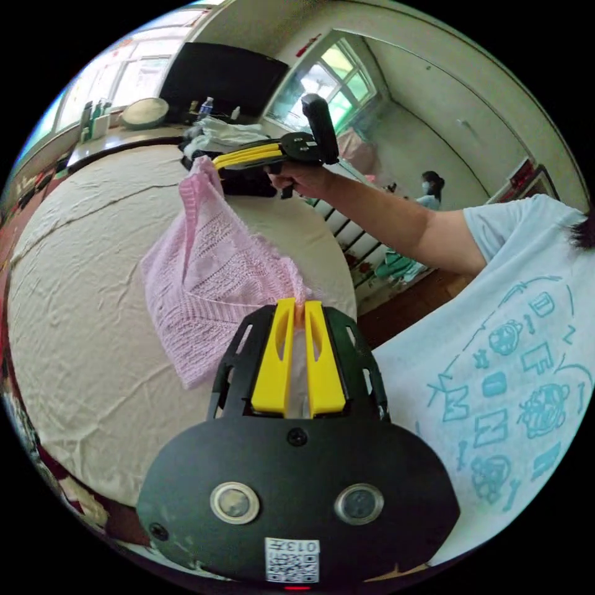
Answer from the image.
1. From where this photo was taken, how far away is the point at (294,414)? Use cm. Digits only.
26.2
